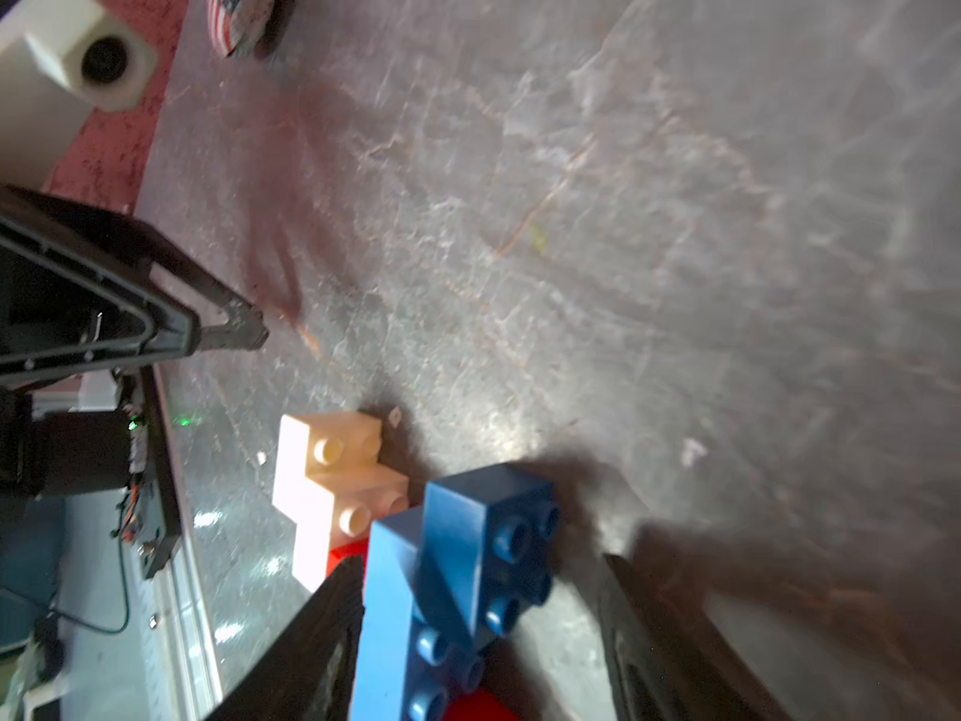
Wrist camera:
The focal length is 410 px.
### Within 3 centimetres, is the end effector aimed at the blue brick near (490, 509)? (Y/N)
Y

